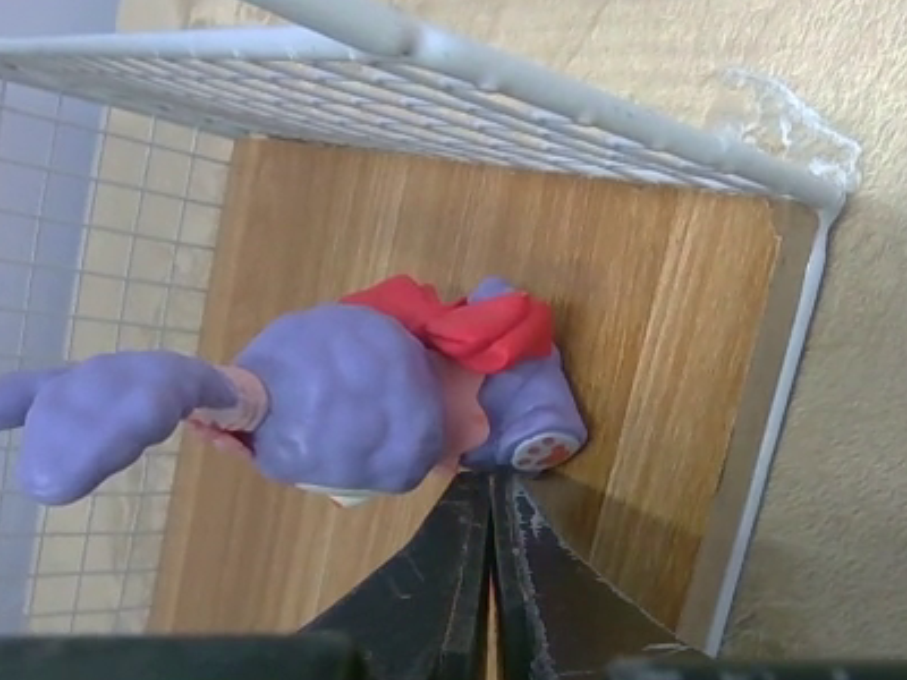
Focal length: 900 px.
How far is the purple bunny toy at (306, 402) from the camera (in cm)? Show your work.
Actual size ~ 8.0 cm
Endpoints: (22, 452), (558, 358)
Apparent size = sqrt((558 - 22)**2 + (452 - 358)**2) = 544 px
Depth = focal length * actual size / apparent size = 900 * 8.0 / 544 = 13.2 cm
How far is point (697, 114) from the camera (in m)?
0.154
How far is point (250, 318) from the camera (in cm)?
24.8
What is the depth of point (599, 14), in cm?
17.3
